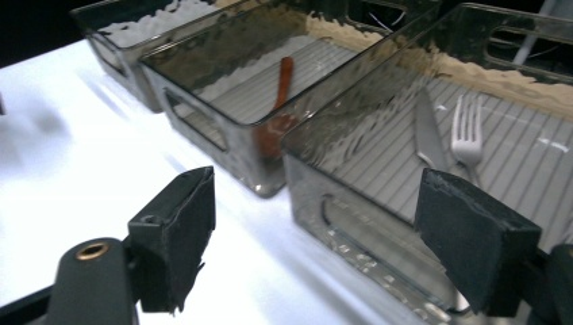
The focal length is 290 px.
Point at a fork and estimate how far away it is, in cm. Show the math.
Location: (465, 132)
Opposite edges: (452, 140), (481, 140)
Apparent size = 481 − 452 = 29 px
Real size ≈ 2.5 cm
Depth = focal length × real size ÷ apparent size = 290 × 2.5 ÷ 29 = 25.0 cm
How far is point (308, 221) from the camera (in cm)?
19.6
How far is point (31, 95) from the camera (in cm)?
38.4
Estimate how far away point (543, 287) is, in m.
0.058
